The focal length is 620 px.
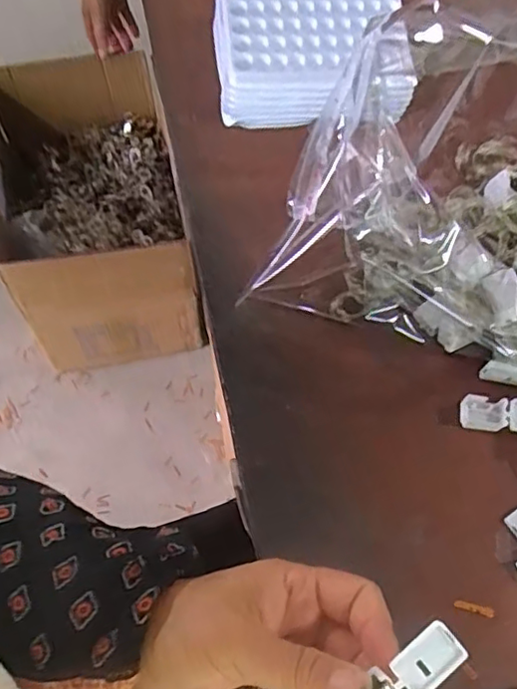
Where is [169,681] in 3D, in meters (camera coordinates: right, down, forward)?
(-0.036, 0.135, 0.231)

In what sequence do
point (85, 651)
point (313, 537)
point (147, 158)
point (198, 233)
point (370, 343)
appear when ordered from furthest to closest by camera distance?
point (147, 158) > point (198, 233) > point (370, 343) > point (313, 537) > point (85, 651)

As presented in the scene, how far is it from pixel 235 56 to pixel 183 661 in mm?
384

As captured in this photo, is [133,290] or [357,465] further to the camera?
[133,290]

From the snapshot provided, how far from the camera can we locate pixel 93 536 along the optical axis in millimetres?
276

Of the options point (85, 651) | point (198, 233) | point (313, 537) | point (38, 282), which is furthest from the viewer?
point (38, 282)

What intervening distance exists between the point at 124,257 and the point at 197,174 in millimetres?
484

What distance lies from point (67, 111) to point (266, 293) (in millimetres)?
898

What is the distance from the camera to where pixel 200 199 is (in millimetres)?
460

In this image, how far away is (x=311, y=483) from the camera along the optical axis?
35.2cm

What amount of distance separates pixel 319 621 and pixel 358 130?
344mm

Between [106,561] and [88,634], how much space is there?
3.1cm

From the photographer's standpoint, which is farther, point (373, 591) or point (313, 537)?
point (313, 537)

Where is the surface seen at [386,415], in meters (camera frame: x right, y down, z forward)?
(0.078, 0.044, 0.372)

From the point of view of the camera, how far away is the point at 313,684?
21.9 centimetres

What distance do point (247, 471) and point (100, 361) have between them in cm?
84.2

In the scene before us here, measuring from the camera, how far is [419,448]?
1.192 feet

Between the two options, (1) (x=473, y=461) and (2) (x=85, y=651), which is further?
(1) (x=473, y=461)

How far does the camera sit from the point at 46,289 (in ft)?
3.068

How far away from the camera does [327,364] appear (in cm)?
38.6

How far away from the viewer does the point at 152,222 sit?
1085 millimetres

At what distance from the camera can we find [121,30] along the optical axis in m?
1.143

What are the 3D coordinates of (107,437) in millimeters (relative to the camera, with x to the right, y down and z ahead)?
(-272, 172, 1118)
